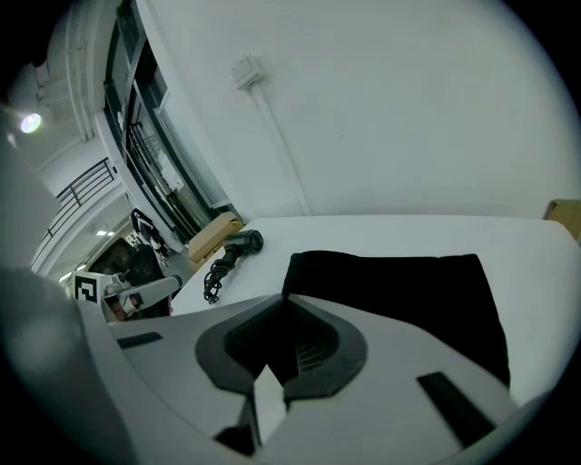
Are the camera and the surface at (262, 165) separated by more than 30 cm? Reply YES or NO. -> YES
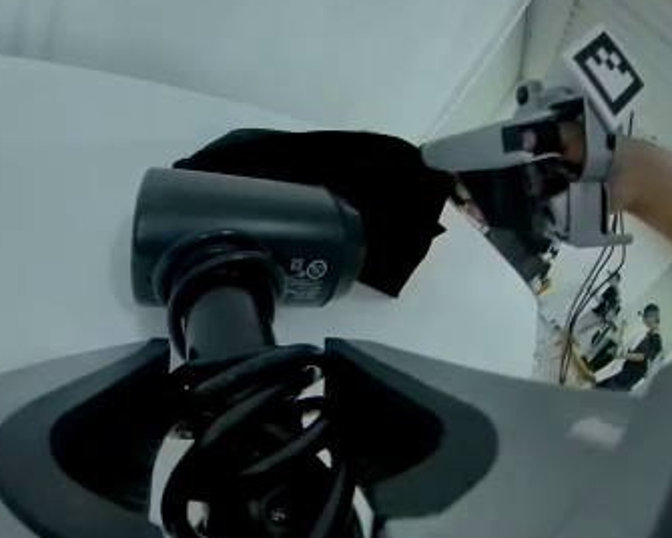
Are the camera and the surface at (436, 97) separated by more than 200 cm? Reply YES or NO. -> NO
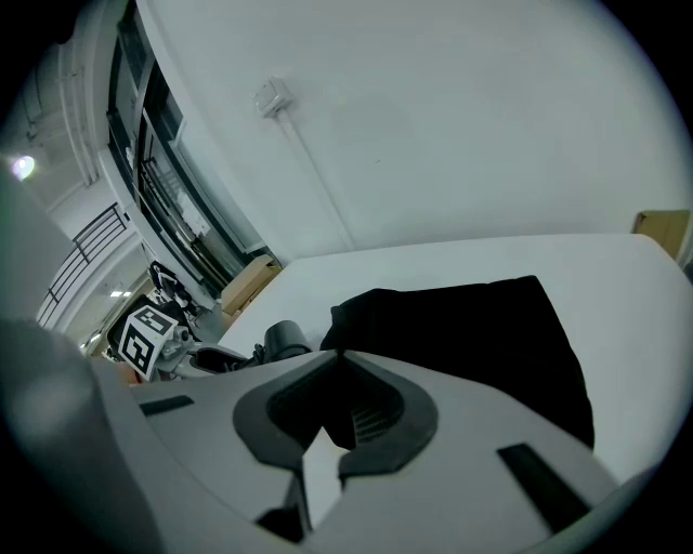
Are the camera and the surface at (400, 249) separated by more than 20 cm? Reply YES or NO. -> YES
